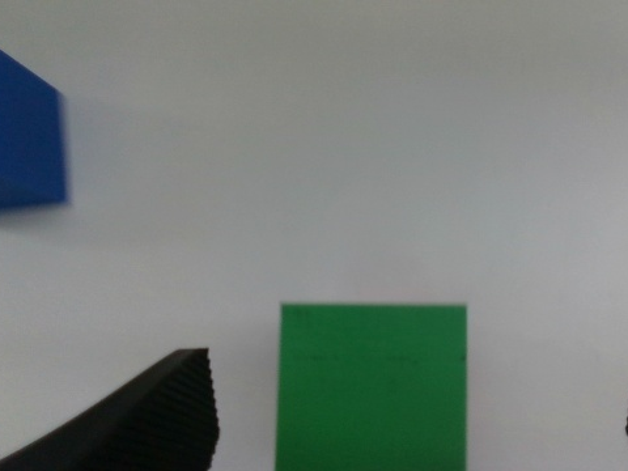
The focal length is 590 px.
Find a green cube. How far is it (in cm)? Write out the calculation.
Position in the image: (370, 412)
Endpoints: (279, 387), (465, 387)
Apparent size = 465 − 279 = 186 px
Physical size ≈ 4.8 cm
Depth = focal length × physical size ÷ apparent size = 590 × 4.8 ÷ 186 = 15.2 cm
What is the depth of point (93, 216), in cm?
23.5
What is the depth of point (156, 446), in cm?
9.6
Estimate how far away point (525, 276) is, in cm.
23.3
